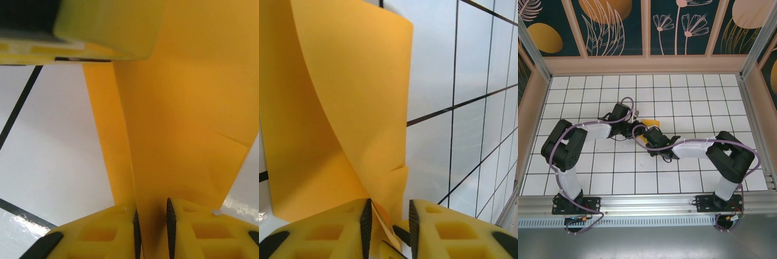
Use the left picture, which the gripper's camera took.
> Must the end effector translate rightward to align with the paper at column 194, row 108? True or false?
True
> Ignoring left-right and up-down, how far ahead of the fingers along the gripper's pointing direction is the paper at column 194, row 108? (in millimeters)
30
